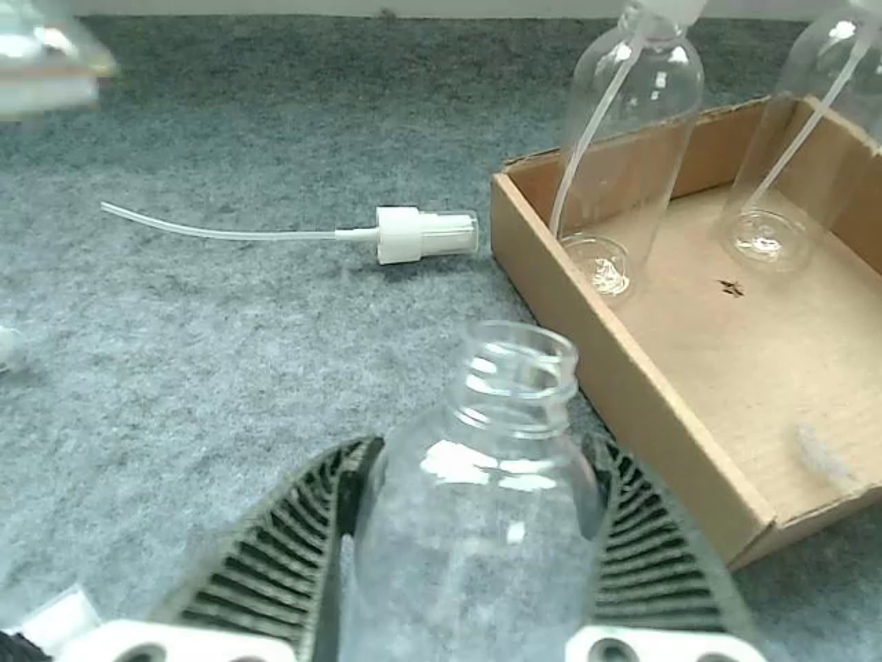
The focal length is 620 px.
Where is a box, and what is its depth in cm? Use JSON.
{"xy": [709, 379], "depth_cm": 22.9}
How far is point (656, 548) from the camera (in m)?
0.093
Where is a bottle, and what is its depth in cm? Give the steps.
Location: (638, 79)
Endpoints: (565, 136), (682, 155)
Size in the image = √((682 − 565)² + (155 − 136)²) = 119 px
Physical size ≈ 3.9 cm
Distance from the camera = focal length × physical size ÷ size in the image = 620 × 3.9 ÷ 119 = 20.3 cm
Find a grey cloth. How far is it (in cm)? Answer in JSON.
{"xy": [197, 366], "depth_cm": 22.9}
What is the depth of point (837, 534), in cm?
19.6
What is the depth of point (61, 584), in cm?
17.9
